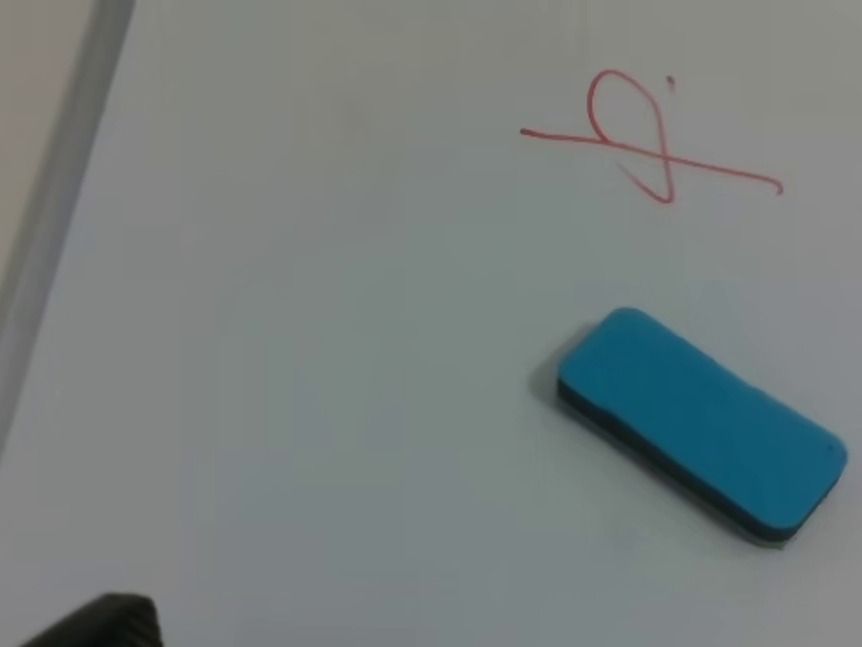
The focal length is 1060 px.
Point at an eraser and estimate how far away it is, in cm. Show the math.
Position in the image: (701, 423)
Edge pixels: (583, 338), (819, 503)
Apparent span = √((819 - 583)² + (503 - 338)²) = 288 px
Actual span ≈ 10.7 cm
Depth = focal length × actual span / apparent span = 1060 × 10.7 / 288 = 39.4 cm
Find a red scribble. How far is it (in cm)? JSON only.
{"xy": [645, 151], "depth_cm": 47.4}
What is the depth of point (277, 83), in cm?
48.2
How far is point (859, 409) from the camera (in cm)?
42.6
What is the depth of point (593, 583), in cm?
39.2
